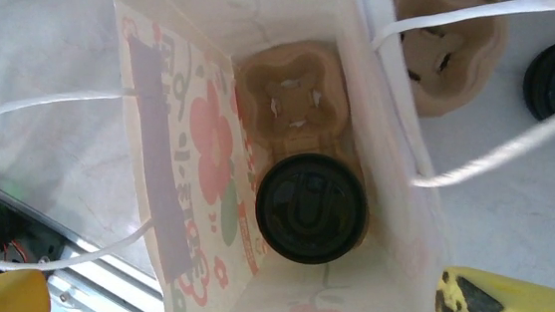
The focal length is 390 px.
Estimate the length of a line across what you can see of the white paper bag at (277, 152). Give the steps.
Real span ≈ 13.2 cm
Opposite edges: (136, 183), (417, 123)
Span in the image = √((417 − 136)² + (183 − 123)²) = 287 px
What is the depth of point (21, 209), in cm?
50.2
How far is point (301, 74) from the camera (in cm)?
42.0
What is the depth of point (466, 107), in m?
0.403
